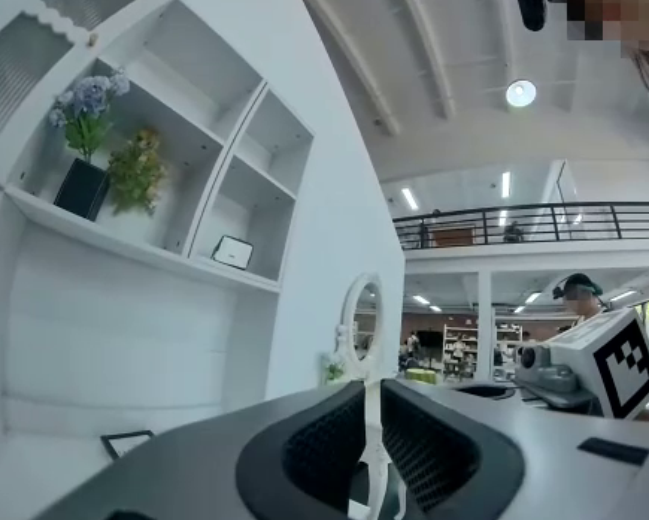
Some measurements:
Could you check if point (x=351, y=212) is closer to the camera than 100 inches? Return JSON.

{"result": true}

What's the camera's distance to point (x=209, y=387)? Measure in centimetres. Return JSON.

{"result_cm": 70.4}

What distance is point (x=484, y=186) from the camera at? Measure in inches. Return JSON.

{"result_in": 190.6}

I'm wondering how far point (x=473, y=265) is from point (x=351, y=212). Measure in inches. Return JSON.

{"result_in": 122.4}

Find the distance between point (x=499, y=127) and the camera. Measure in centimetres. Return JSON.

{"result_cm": 389.6}

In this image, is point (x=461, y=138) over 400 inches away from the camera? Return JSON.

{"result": false}

